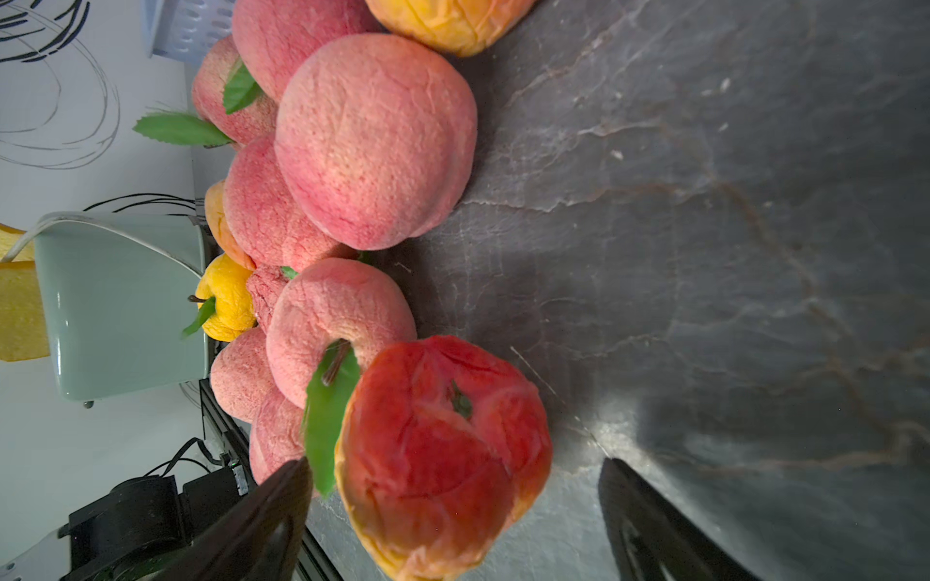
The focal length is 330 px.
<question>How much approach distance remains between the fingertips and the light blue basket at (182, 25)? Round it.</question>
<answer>Looks like 17 centimetres.</answer>
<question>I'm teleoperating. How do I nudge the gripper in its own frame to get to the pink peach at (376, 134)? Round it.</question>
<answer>Estimate: 2 centimetres to the left, 8 centimetres up and 4 centimetres forward.</answer>
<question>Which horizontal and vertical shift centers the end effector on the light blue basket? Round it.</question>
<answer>The offset is 16 centimetres to the left and 13 centimetres up.</answer>
